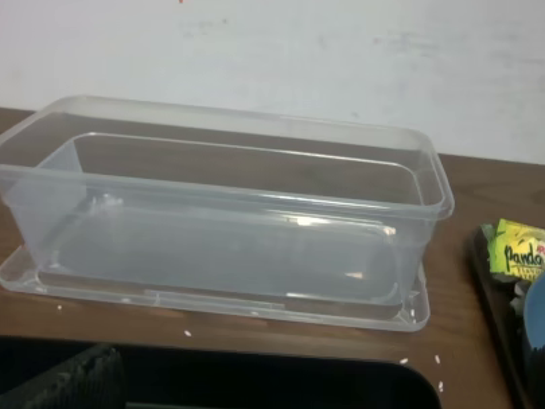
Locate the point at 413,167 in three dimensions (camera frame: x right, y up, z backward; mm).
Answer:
(120, 31, -360)

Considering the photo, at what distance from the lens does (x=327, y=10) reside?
524 mm

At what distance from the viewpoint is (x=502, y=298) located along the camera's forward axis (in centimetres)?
32.9

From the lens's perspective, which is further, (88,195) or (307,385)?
(88,195)

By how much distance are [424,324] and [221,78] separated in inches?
16.30

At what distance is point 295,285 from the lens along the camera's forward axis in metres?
0.331

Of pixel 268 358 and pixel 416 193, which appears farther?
pixel 416 193

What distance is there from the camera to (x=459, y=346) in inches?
11.95

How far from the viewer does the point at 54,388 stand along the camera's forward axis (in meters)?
0.076

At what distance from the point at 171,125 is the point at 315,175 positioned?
5.25 inches

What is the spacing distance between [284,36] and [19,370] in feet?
1.461

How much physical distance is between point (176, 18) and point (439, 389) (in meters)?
0.503

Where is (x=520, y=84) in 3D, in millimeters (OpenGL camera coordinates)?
(321, 157, -534)

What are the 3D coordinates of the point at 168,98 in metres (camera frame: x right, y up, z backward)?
(-0.137, 0.142, -0.611)

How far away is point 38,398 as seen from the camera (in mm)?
72

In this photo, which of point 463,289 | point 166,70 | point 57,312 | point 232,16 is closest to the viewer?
point 57,312

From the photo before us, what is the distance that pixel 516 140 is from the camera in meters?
0.572

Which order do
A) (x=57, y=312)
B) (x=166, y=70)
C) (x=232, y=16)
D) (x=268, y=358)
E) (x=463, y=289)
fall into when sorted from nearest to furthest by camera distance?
(x=268, y=358) < (x=57, y=312) < (x=463, y=289) < (x=232, y=16) < (x=166, y=70)

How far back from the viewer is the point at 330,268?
0.316m

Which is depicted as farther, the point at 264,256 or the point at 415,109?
the point at 415,109

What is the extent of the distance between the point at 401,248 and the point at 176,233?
6.18 inches

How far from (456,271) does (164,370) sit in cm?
26.2

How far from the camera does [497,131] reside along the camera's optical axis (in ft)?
1.866
